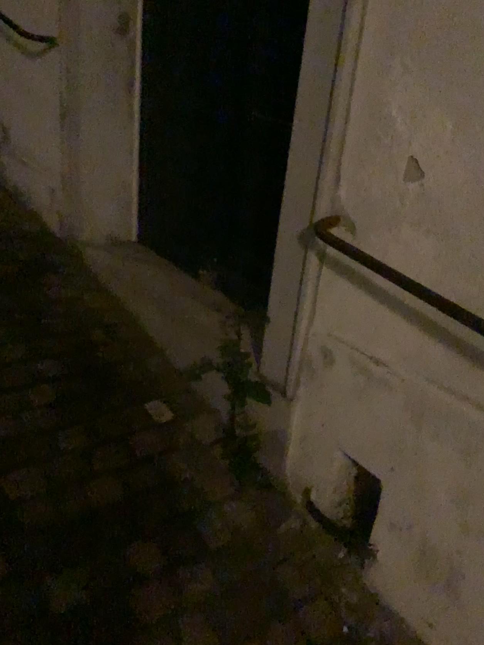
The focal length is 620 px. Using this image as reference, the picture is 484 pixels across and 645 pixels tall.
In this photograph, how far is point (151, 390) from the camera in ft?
6.27

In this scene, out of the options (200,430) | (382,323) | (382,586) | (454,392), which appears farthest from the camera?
(200,430)

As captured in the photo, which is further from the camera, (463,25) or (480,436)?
(480,436)

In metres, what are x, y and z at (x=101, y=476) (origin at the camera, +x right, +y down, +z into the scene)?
(-0.36, 0.40, 1.60)

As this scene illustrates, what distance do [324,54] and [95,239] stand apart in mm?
1446

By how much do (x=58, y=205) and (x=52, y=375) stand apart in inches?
35.4

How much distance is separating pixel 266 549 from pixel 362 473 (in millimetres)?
310

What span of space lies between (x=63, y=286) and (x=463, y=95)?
163cm

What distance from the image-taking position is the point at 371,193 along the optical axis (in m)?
1.27

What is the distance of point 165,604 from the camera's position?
135 cm

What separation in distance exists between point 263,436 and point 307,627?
47cm

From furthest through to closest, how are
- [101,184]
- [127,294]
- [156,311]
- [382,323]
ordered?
[101,184], [127,294], [156,311], [382,323]

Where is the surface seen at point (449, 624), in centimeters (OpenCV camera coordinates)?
(43, 63, 131)

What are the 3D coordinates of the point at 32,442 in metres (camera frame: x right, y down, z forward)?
(-0.55, 0.32, 1.64)

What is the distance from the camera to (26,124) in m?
2.64

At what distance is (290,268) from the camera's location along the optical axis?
4.87ft

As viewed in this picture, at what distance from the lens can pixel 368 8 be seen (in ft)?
3.85

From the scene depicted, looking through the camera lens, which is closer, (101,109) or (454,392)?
(454,392)

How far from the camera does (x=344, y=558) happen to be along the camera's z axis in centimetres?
152

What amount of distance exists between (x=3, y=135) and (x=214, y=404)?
182 cm

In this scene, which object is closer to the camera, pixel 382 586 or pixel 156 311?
pixel 382 586

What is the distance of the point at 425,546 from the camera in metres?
1.32

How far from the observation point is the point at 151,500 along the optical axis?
1.57 metres
